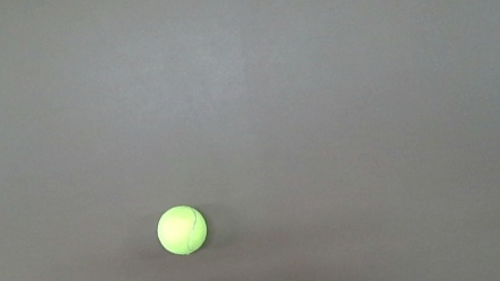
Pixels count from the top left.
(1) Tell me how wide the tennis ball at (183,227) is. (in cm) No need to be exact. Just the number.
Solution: 6
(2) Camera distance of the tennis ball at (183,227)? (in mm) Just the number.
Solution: 571
